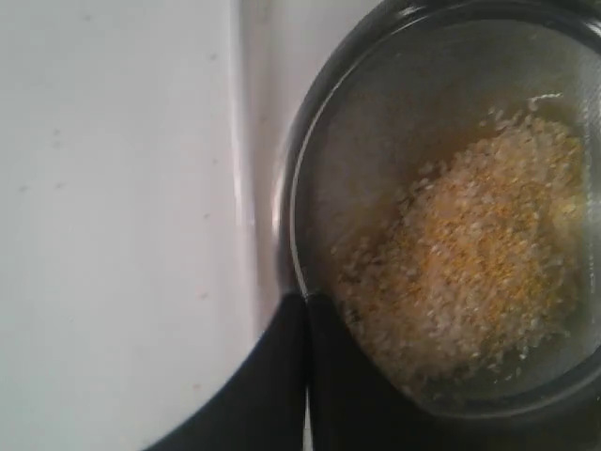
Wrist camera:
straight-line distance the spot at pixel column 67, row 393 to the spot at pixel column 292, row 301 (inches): 6
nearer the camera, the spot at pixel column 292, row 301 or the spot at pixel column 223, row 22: spot at pixel column 292, row 301
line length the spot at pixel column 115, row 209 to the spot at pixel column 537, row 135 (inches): 8
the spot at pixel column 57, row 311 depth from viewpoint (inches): 8
